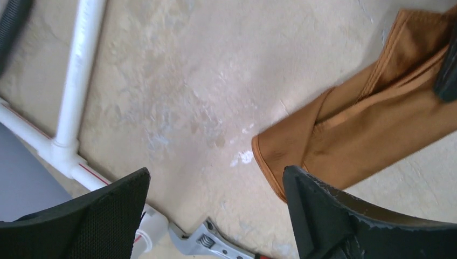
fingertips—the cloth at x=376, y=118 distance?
Around 14.3 centimeters.
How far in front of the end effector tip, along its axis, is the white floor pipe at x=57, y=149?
Around 12.4 centimeters.
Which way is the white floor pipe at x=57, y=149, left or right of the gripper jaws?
Left.
